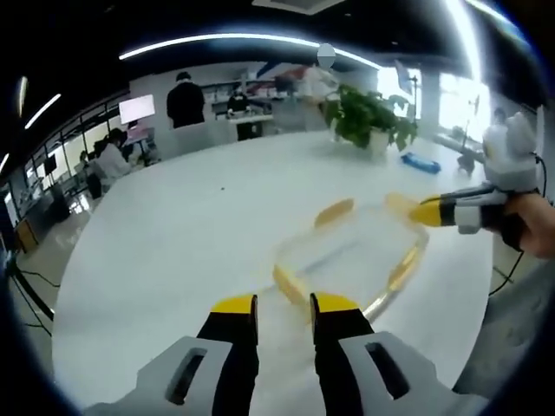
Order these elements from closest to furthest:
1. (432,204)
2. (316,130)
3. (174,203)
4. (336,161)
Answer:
(432,204)
(174,203)
(336,161)
(316,130)

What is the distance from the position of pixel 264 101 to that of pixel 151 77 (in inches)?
124.26

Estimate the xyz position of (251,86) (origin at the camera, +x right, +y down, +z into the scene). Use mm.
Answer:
(-821, -3260, 4081)

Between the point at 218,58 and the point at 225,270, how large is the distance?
5168mm

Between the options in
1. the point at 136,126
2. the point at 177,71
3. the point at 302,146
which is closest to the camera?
the point at 302,146

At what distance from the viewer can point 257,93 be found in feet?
13.804

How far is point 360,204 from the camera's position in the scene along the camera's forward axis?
0.366 metres

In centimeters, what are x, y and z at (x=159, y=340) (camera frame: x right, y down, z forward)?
(-14.3, 15.4, 13.3)

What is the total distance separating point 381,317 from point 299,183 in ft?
1.187

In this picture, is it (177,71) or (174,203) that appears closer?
(174,203)

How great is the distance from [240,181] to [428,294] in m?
0.485

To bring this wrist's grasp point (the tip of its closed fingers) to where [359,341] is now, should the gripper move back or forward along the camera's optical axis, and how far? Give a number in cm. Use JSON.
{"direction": "back", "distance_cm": 7.2}

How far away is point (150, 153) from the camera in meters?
3.242

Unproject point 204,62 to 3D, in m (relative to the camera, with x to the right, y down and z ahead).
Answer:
(-1.977, -3.661, 3.213)

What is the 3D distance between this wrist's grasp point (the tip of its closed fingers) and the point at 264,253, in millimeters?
141

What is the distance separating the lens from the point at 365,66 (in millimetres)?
3805

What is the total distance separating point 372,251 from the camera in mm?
249

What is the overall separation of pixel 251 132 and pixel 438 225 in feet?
12.668

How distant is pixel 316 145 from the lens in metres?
0.824

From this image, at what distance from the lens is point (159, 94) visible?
2.948 meters

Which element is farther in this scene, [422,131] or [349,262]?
[422,131]

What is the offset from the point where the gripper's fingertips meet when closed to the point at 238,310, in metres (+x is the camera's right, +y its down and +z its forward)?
(-0.022, 0.005, -0.038)

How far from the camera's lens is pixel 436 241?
24.3cm

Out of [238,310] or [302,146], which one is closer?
[238,310]

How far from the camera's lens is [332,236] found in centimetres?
28.6

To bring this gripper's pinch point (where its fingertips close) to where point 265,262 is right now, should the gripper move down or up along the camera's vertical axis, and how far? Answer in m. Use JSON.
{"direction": "down", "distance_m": 0.025}
